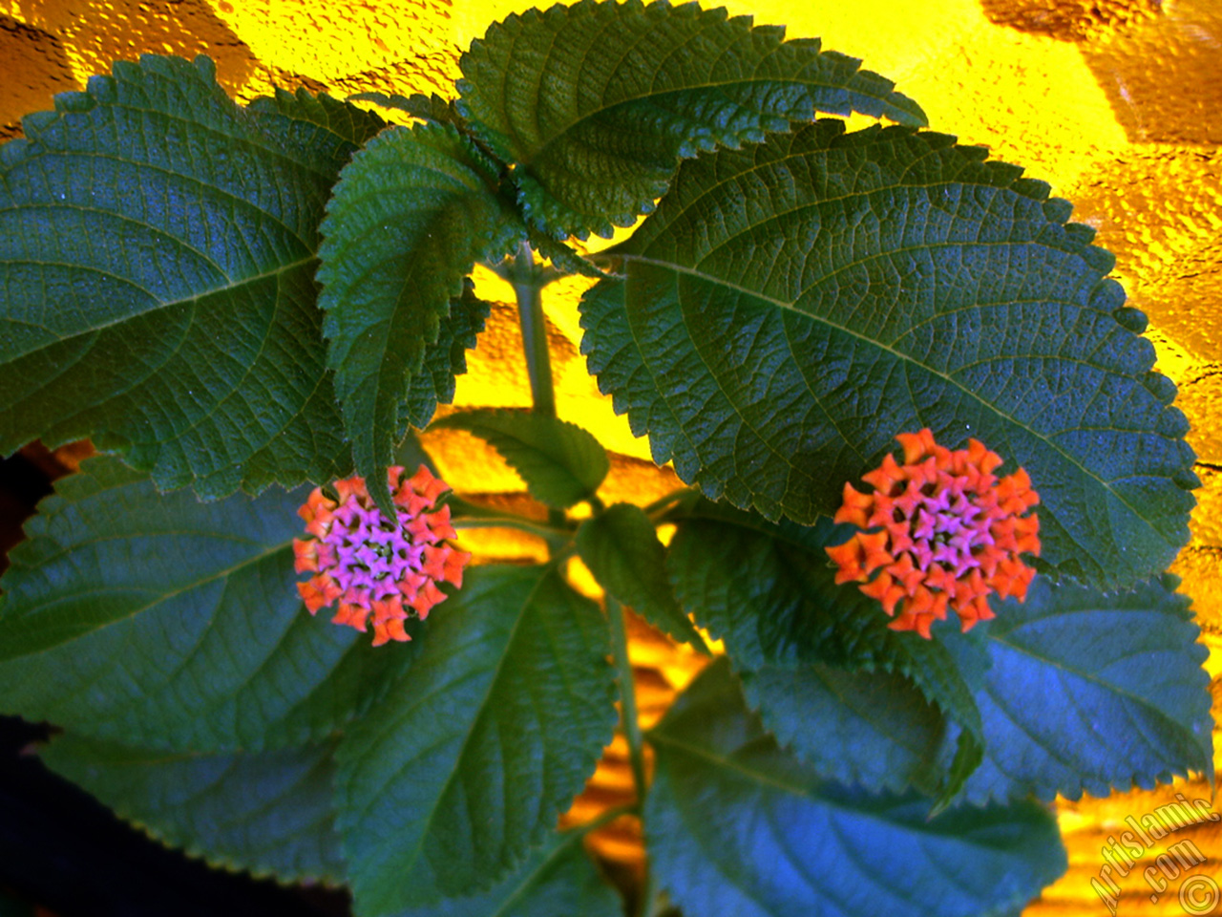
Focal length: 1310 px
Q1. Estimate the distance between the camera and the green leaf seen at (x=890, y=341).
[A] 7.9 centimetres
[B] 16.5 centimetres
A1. B

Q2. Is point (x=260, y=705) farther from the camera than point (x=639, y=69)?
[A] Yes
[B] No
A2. A

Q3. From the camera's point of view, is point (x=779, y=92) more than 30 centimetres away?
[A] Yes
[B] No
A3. B

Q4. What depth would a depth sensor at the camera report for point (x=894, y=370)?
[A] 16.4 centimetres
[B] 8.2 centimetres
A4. A

